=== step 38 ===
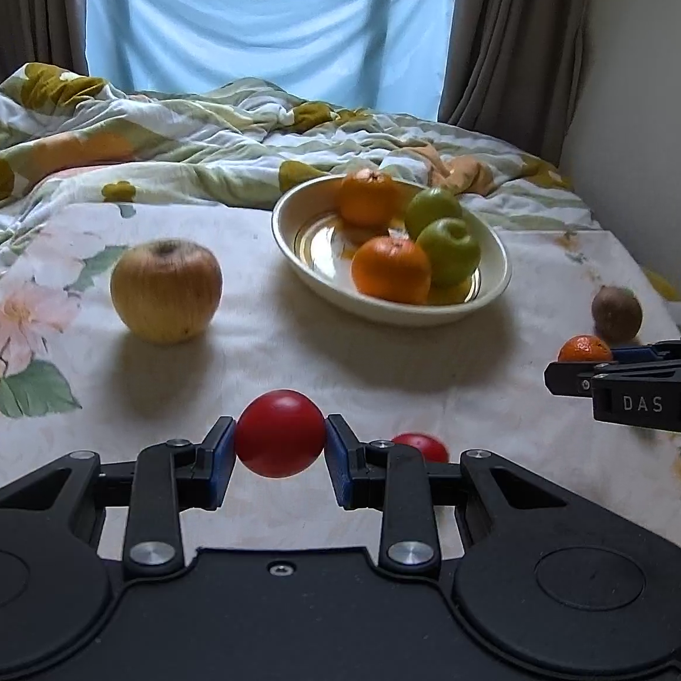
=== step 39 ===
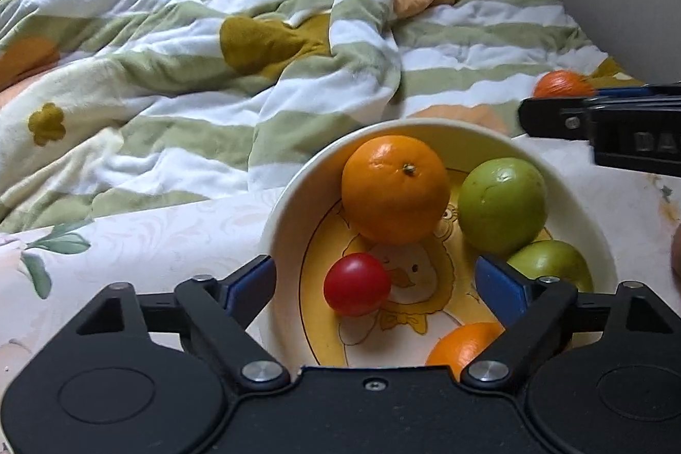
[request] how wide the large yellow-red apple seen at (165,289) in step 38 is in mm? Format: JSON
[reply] {"result_mm": 70}
